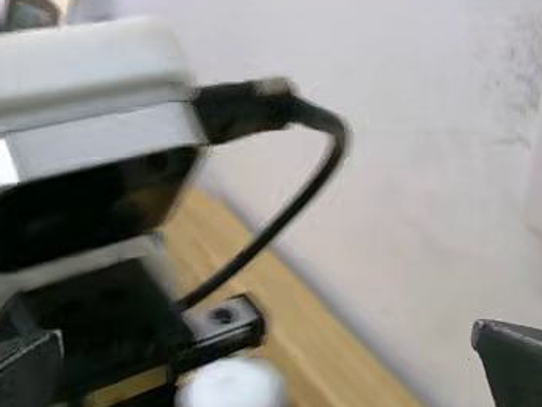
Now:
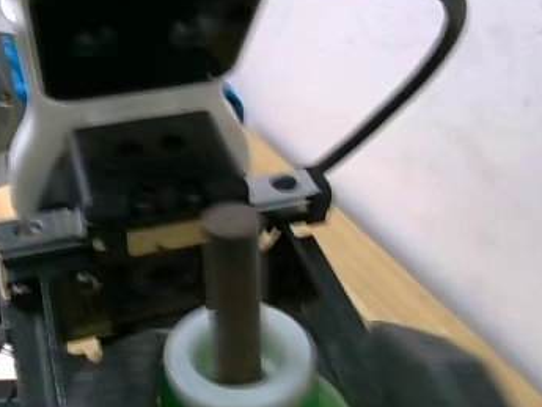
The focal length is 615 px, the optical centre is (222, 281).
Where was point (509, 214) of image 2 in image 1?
[465, 305]
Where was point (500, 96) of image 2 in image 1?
[456, 195]
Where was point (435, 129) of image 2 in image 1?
[394, 217]
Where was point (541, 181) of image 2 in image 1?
[495, 278]
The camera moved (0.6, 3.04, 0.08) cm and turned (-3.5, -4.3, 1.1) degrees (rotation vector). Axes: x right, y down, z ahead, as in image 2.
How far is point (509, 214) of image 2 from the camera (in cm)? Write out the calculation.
Match in image 1: (465, 305)
Lens distortion: small
With the camera's turn undone = (465, 305) rotated by (3.5, 4.3, -1.1) degrees = (520, 262)
Disparity in y = 262 - 214 = 48 px
Pixels from centre = 262 - 281 = -19 px
Depth = (focal length · move down - pixels from centre · move ahead) / disparity = (615 · 3.04 - (-19) · 0.08) / 48 = (1869.6 - (-1.52)) / 48 = 1871.12 / 48 = 39.0 cm
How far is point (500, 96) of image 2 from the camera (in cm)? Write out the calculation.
Match in image 1: (456, 195)
Lens distortion: small
With the camera's turn undone = (456, 195) rotated by (3.5, 4.3, -1.1) degrees = (511, 148)
Disparity in y = 148 - 96 = 52 px
Pixels from centre = 148 - 281 = -133 px
Depth = (focal length · move down - pixels from centre · move ahead) / disparity = (615 · 3.04 - (-133) · 0.08) / 52 = (1869.6 - (-10.64)) / 52 = 1880.24 / 52 = 36.2 cm
